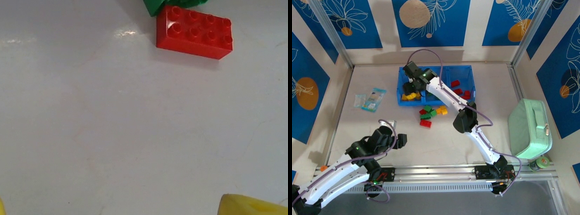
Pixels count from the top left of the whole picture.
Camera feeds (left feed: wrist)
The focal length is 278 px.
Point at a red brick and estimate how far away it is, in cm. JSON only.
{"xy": [194, 32], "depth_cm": 22.8}
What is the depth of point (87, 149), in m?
0.202
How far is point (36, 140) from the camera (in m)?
0.194
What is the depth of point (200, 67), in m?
0.246
